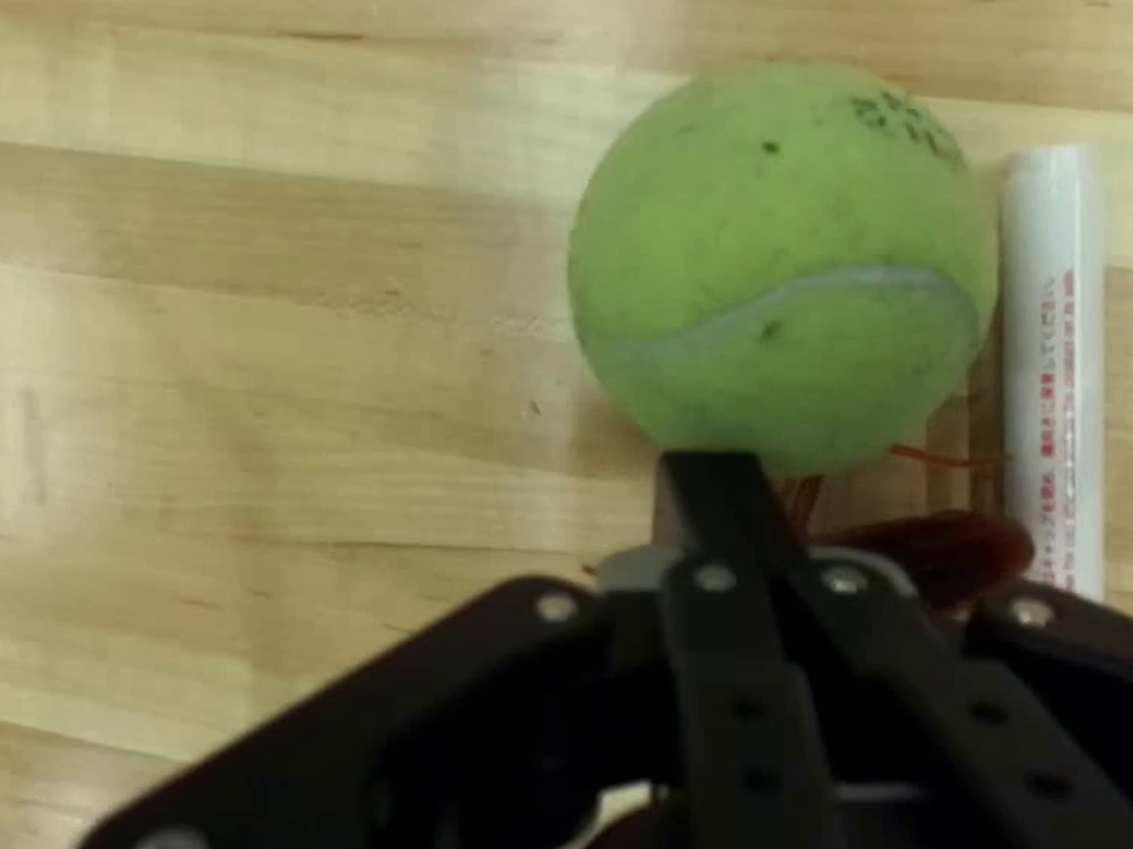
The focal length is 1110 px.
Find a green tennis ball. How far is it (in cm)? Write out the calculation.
Pixel: (784, 232)
Opposite edges: (569, 270), (996, 270)
Span in pixels = 996 - 569 = 427 px
Physical span ~ 5.7 cm
Distance = focal length * physical span / span in pixels = 1110 * 5.7 / 427 = 14.8 cm
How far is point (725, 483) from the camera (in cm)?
15.3
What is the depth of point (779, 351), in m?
0.139
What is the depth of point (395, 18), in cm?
21.6
